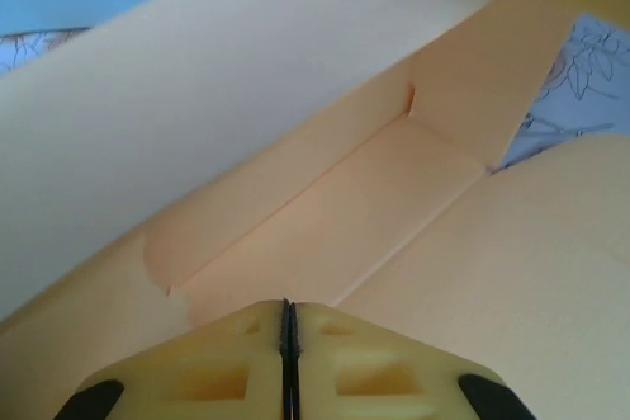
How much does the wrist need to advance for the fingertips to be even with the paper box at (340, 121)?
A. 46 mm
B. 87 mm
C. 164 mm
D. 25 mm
B
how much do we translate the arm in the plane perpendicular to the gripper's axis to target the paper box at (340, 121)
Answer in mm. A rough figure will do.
Right: 18 mm; up: 5 mm
